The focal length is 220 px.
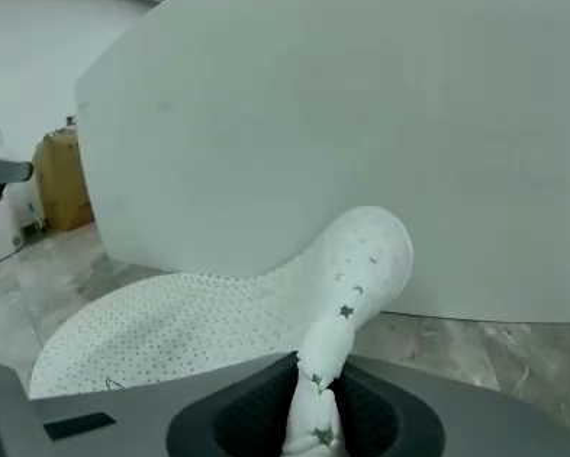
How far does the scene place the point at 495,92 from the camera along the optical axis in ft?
0.491

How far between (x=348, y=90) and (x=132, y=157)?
17.05 inches

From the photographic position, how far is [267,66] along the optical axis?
0.249 m

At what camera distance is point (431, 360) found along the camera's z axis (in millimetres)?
198

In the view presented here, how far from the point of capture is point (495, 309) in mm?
209

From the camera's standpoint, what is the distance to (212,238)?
382mm

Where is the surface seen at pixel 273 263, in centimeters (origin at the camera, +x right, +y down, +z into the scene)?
(-1.9, 5.4, 34.1)

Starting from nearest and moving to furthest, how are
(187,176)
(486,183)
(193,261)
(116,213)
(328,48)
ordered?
(486,183) < (328,48) < (187,176) < (193,261) < (116,213)

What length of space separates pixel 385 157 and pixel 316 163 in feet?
0.266

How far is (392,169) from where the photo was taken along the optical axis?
226 millimetres

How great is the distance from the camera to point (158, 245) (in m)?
0.471

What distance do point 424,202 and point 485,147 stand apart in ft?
0.306

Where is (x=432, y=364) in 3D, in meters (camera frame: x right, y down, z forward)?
(0.169, 0.160, 0.192)

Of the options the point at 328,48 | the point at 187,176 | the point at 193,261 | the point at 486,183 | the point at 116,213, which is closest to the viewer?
the point at 486,183

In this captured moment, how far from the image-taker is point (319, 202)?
0.907ft

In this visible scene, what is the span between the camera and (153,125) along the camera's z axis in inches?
14.29

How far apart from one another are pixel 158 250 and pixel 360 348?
459 millimetres

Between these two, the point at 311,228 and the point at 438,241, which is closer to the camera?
the point at 438,241

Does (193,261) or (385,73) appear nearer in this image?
(385,73)

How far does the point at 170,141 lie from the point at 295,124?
23.0 centimetres

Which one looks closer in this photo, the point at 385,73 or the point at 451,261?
the point at 385,73

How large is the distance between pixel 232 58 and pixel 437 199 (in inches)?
12.58

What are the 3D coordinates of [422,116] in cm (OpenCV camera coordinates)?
(14.2, -12.3, 19.4)
